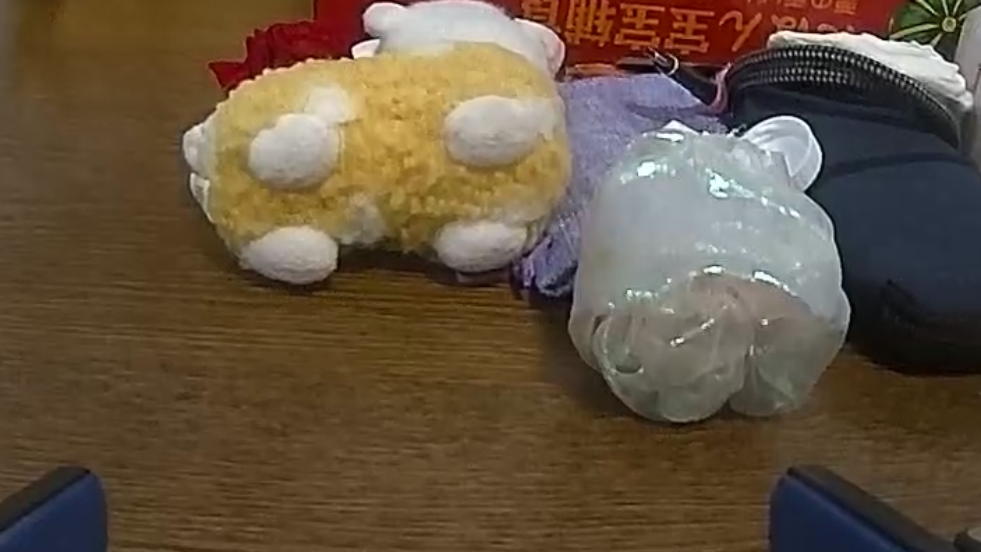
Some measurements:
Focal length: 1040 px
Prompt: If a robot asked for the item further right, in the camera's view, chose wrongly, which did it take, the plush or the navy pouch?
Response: the plush

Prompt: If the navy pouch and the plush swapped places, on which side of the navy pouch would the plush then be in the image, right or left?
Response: right

